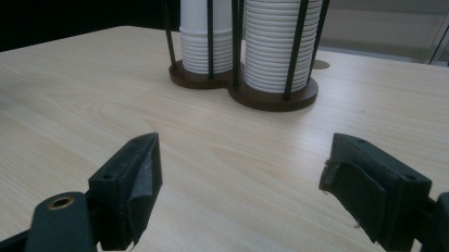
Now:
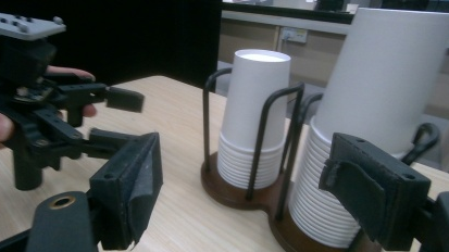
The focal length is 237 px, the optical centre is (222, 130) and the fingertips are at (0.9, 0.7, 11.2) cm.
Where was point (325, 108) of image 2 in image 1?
out of view
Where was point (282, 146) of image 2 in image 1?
[231, 28]
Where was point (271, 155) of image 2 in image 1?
[223, 38]
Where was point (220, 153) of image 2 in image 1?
[181, 47]
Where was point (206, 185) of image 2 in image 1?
[173, 76]
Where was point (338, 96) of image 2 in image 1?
out of view
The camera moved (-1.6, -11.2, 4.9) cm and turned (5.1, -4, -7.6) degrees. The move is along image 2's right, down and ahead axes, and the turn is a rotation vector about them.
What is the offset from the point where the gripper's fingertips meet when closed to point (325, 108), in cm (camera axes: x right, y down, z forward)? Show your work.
Same point in image 1: out of view, so can't triangulate
Depth ≈ 18.0 cm
Right of the camera = (x - centre x) · depth / focal length = (325 - 222) · 18.0 / 237 = 7.8 cm
Down from the camera = (y - centre y) · depth / focal length = (108 - 130) · 18.0 / 237 = -1.7 cm
From the fingertips = (right, down, depth) - fingertips = (7.8, -1.7, 18.0) - (0.9, 0.7, 11.2) = (6.9, -2.4, 6.8) cm
Would the fingertips close on that exact spot? no
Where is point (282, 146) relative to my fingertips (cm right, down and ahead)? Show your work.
Same point in image 1: (231, 28)
Lens distortion: small
Corrected for the turn = (231, 28) rotated by (-5.1, 4, 7.6) degrees = (259, 55)
Disparity in y = 55 - 146 = -91 px
Pixels from centre = 55 - 130 = -75 px
Depth = (focal length · move down - pixels from centre · move ahead) / disparity = (237 · (-11.2) - (-75) · 4.9) / (-91) = (-2654.4 - (-367.5)) / (-91) = -2286.9 / (-91) = 25.1 cm
Right of the camera = (x - centre x) · depth / focal length = (282 - 222) · 25.1 / 237 = 6.4 cm
Down from the camera = (y - centre y) · depth / focal length = (146 - 130) · 25.1 / 237 = 1.7 cm
From the fingertips = (right, down, depth) - fingertips = (6.4, 1.7, 25.1) - (0.9, 0.7, 11.2) = (5.5, 1.0, 13.9) cm
Would the fingertips close on that exact spot? no
